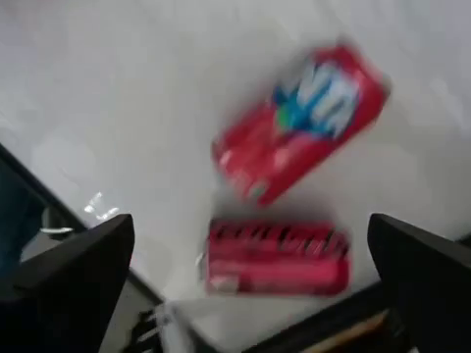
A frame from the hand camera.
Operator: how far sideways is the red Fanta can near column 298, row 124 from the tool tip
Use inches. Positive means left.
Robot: -1.5
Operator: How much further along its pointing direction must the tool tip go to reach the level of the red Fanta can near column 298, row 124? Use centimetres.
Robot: 11.1
